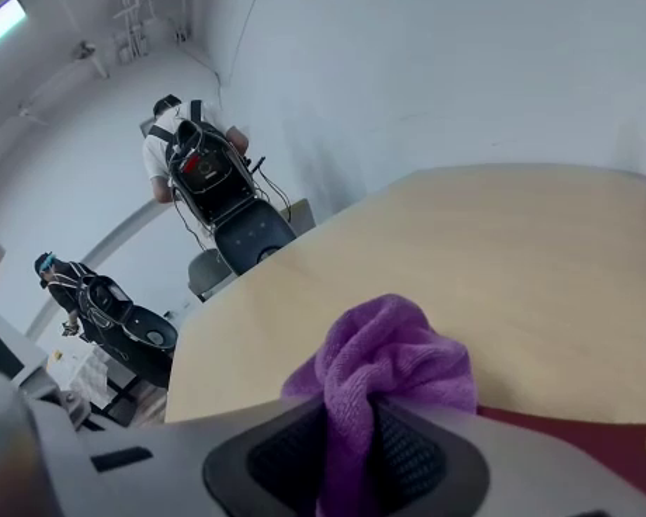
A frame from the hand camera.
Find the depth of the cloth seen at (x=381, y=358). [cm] 10.0 centimeters.
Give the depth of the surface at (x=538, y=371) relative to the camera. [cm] 9.6 centimeters.
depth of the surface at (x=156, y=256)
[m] 2.016 meters.
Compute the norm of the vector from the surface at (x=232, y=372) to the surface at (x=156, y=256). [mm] 2428 millimeters.
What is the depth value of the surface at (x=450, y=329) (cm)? 17.2 centimeters.
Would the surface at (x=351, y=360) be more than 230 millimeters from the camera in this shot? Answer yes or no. No.
